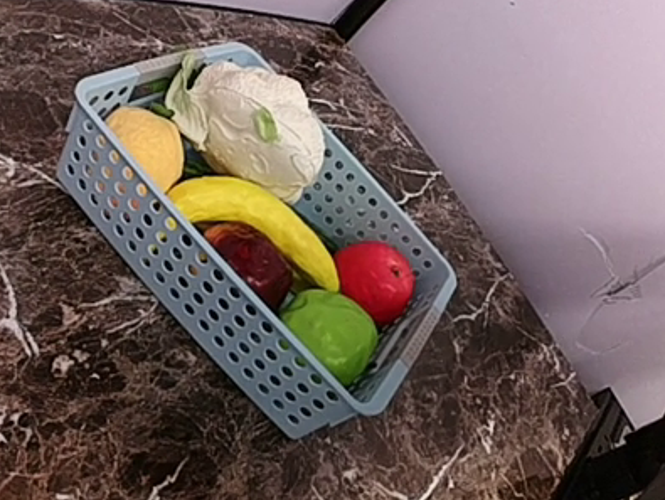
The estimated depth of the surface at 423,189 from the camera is 75.3 centimetres.
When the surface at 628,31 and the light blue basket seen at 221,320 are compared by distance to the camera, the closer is the light blue basket seen at 221,320.
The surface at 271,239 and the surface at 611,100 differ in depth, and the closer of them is the surface at 271,239.
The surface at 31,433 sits 29.0 centimetres from the camera.
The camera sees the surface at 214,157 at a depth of 42.4 centimetres.
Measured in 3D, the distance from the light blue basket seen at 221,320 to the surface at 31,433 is 14.2 centimetres.
